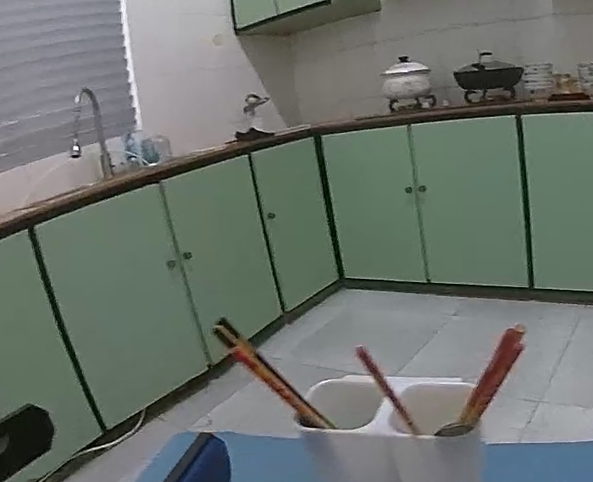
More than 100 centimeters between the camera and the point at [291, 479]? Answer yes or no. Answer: No
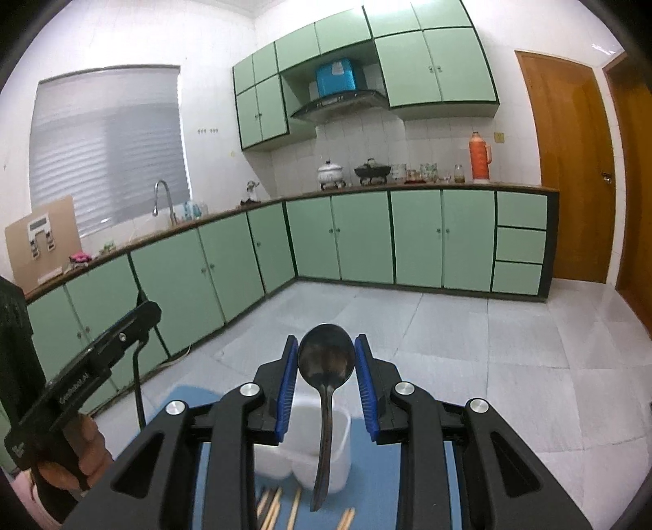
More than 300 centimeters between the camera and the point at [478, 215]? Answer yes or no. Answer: No
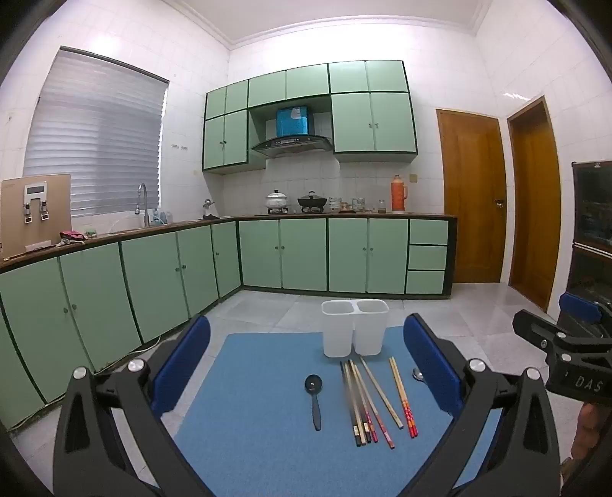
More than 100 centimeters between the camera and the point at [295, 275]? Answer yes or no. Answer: Yes
